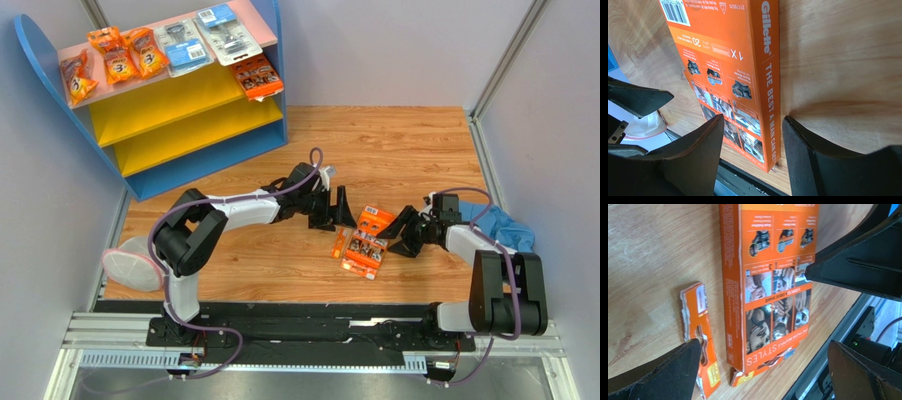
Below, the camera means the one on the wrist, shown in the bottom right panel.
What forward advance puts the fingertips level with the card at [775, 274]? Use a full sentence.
For the fingertips to be even with the card at [775, 274], the arm must advance 3.0 inches.

